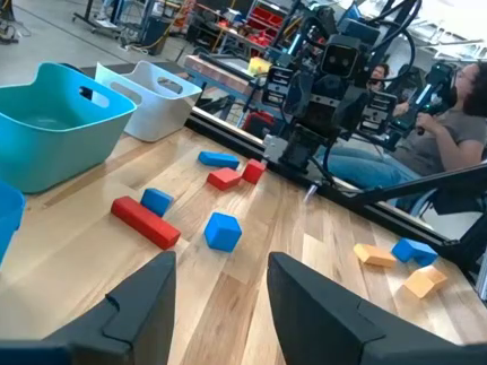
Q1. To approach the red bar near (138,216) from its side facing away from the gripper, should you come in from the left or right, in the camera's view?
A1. left

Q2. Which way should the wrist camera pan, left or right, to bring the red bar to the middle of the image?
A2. left

